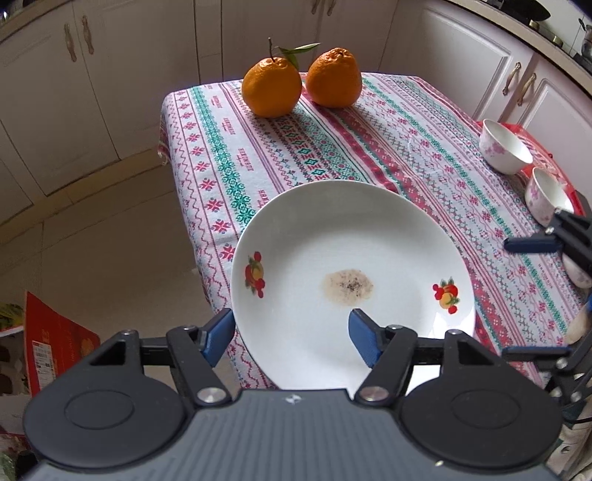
Compare the surface at (194, 293) with the surface at (333, 51): which one is closer to the camera?
Answer: The surface at (333, 51), I think.
depth of the surface at (186, 208)
Round it.
Answer: Close to 25 cm.
Distance between the surface at (194, 293) and the surface at (186, 208) please
Round it.
Answer: My estimate is 59 cm.
Along the viewing direction, how far away is the surface at (293, 200)? Round it.
Answer: Around 20 cm.
How far is the surface at (269, 360) away from the surface at (238, 139)? Round it.
Answer: Approximately 26 cm.
What distance is the surface at (238, 139) from the camera at? Round it.
Answer: Depth: 31 cm.
Please estimate how far the surface at (423, 75) lies from the surface at (293, 200). Round it.
Answer: 111 cm or so.
